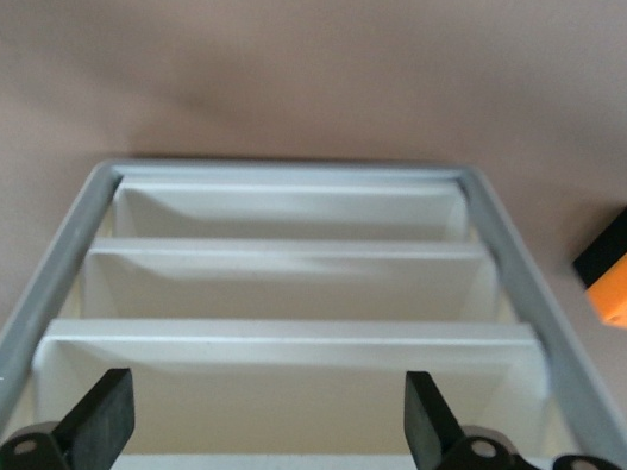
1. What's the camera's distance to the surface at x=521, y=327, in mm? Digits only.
243
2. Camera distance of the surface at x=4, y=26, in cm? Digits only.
28.2
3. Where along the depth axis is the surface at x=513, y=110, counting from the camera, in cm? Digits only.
32.1
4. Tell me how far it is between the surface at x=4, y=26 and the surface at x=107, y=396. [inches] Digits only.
10.8
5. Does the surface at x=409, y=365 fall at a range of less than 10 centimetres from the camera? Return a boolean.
false
